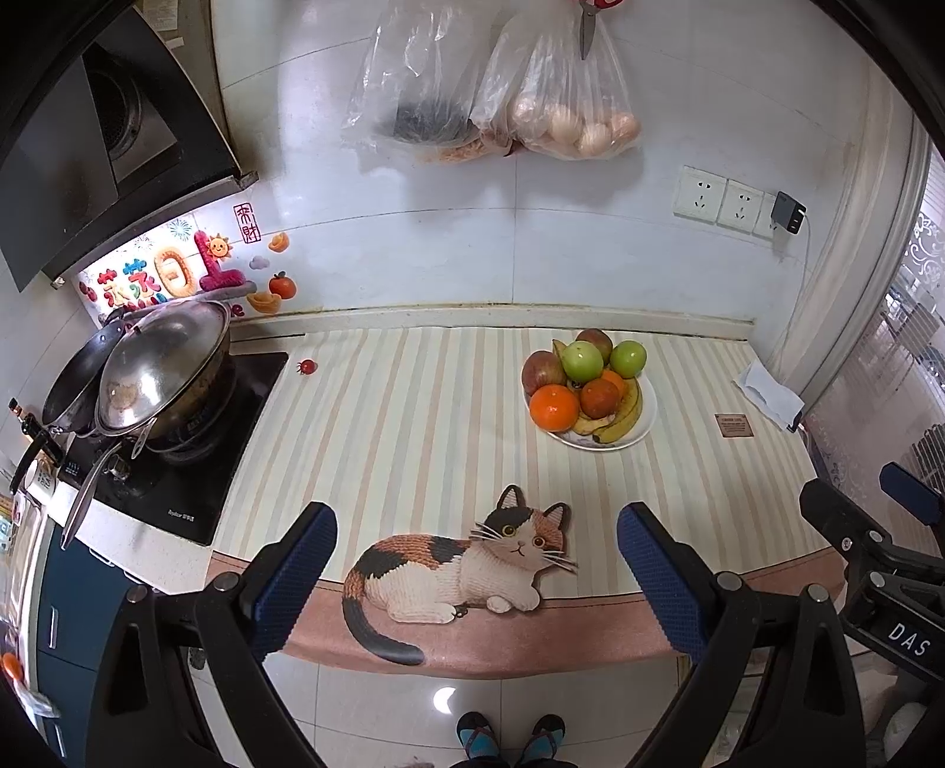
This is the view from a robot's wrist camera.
If the small brown card at (733, 425) tows the green apple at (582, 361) behind it, which way is the pair heading in the image, left or right? Answer in JSON.
=> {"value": "right"}
A sideways reach starts at the green apple and ends at the small brown card at (733, 425). Which image direction is that, right or left? Answer in JSON.
=> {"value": "right"}
